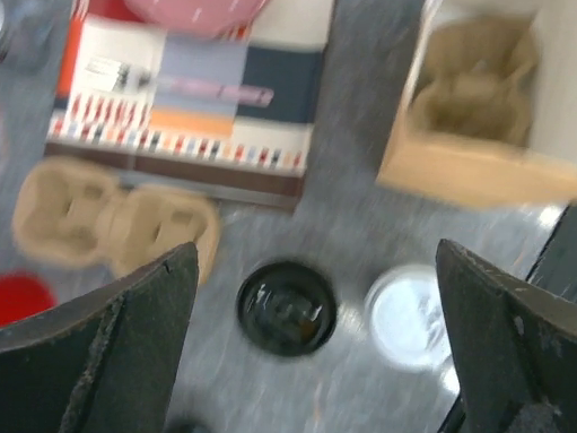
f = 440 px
Next: the fork at (113,75) or the black lid at (286,300), which is closer to the camera?
The black lid
the black lid at (286,300) how wide
82 millimeters
